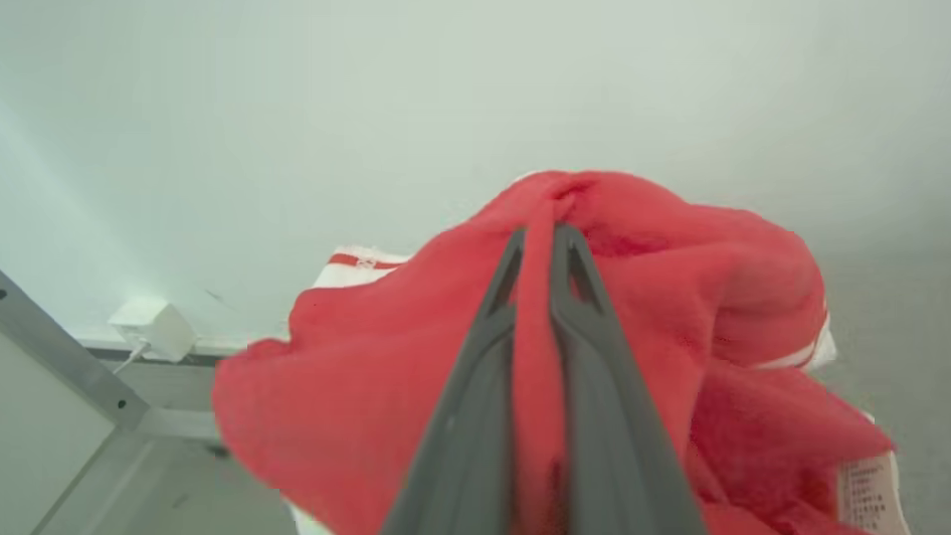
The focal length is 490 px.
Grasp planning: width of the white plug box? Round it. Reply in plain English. That'd be about 5 inches.
